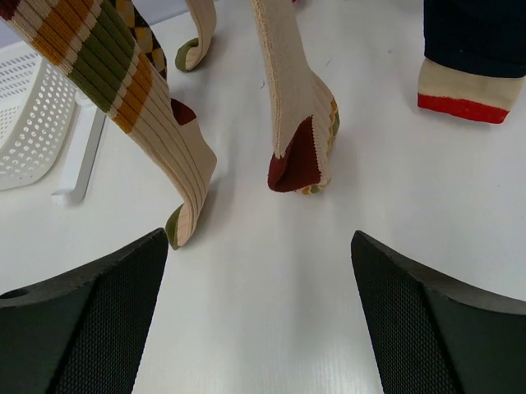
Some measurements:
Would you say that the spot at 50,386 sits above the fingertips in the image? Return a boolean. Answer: false
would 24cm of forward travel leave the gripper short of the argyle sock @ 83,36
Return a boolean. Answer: false
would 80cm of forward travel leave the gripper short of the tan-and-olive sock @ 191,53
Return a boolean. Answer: false
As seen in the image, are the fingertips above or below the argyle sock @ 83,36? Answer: below
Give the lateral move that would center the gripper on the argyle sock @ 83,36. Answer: left by 10.2cm
